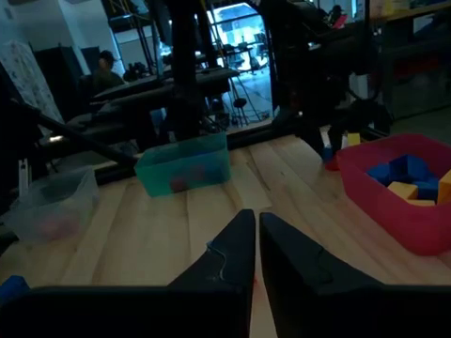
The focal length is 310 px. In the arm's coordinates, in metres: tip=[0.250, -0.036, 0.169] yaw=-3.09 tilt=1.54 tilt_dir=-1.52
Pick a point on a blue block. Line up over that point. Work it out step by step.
Blue block: pixel (13, 287)
Where the gripper would land: below the picture
Error right in the picture ≈ -0.325 m
Error up in the picture ≈ 0.204 m
Picture right, in the arm's axes = (cos(yaw), sin(yaw)) = (cos(-3.09), sin(-3.09)) = (-0.999, -0.052)
Picture up, in the arm's axes = (-sin(yaw), cos(yaw)) = (0.052, -0.999)
Move = error right × picture right + error up × picture up = -0.325 × (-0.999, -0.052) + 0.204 × (0.052, -0.999) = (0.335, -0.187) m
Target = tip + move = (0.250, -0.036) + (0.335, -0.187) = (0.585, -0.223) m
Length of the move = √(0.335² + (-0.187)²) = 0.384 m
Lined up already (within 0.02 m)? 0.384 ≥ 0.02, so no
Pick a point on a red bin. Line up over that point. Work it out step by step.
Red bin: pixel (430, 229)
Where the gripper would land: below the picture
Error right in the picture ≈ 0.157 m
Error up in the picture ≈ 0.159 m
Picture right, in the arm's axes = (cos(yaw), sin(yaw)) = (cos(-3.09), sin(-3.09)) = (-0.999, -0.052)
Picture up, in the arm's axes = (-sin(yaw), cos(yaw)) = (0.052, -0.999)
Move = error right × picture right + error up × picture up = 0.157 × (-0.999, -0.052) + 0.159 × (0.052, -0.999) = (-0.149, -0.167) m
Target = tip + move = (0.250, -0.036) + (-0.149, -0.167) = (0.101, -0.203) m
Length of the move = √((-0.149)² + (-0.167)²) = 0.224 m
Lined up already (within 0.02 m)? 0.224 ≥ 0.02, so no
